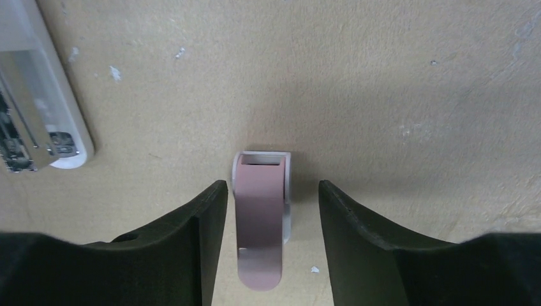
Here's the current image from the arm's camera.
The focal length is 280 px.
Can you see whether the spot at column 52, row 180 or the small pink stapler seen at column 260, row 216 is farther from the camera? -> spot at column 52, row 180
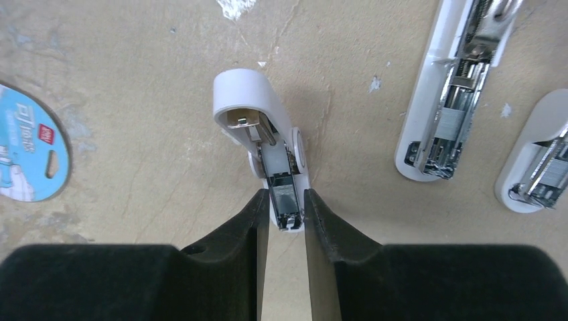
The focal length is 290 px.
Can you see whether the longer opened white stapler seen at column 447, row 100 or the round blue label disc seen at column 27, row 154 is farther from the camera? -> round blue label disc
